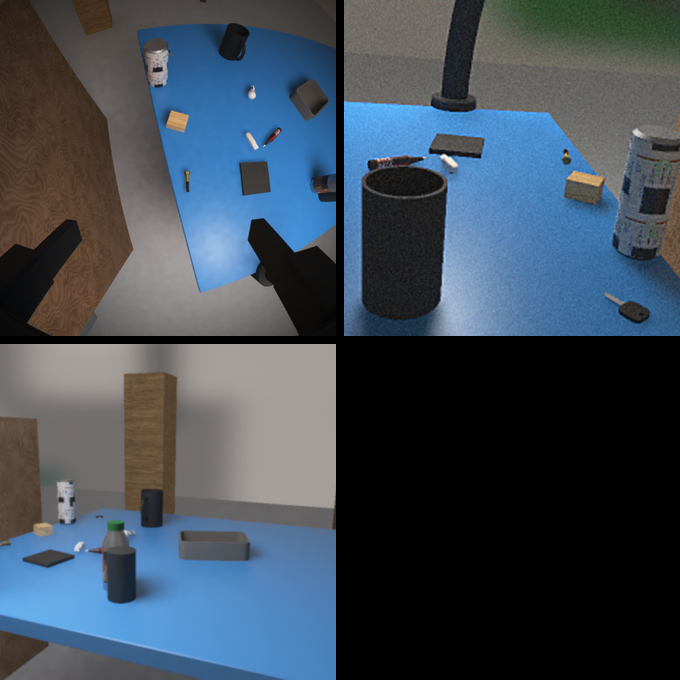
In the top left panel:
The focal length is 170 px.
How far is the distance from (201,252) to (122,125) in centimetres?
92.4

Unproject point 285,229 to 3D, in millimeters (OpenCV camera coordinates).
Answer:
(312, 166, 370)

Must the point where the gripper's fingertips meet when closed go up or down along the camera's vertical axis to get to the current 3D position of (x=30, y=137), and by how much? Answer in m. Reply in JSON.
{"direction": "up", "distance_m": 0.107}

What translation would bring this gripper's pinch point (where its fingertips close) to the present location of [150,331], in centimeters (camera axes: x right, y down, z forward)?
(-13.9, 111.6, 74.6)

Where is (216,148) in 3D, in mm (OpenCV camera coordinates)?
(116, -45, 402)

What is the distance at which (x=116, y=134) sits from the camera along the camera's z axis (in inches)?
41.82

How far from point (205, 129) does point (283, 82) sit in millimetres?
349

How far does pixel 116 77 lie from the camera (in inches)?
44.71

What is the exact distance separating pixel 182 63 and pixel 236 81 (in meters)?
0.166

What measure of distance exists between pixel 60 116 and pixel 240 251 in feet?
2.074

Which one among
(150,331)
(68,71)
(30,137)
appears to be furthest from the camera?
(150,331)

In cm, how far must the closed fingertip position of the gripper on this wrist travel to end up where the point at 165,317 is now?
123.1

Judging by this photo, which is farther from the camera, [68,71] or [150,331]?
[150,331]

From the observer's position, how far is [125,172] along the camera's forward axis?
1.024 meters

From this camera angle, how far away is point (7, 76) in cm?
21.4

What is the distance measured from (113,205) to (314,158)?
0.868m

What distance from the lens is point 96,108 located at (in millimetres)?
877

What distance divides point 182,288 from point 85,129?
3.418 ft

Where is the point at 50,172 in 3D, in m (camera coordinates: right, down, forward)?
(-0.295, 0.012, 0.371)

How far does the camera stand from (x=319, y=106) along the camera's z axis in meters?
0.431

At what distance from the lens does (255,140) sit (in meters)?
0.407

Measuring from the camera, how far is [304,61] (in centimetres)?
47.0

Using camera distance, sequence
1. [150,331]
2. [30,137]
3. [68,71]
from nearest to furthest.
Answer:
[30,137]
[68,71]
[150,331]

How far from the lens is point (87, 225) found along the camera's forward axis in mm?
499
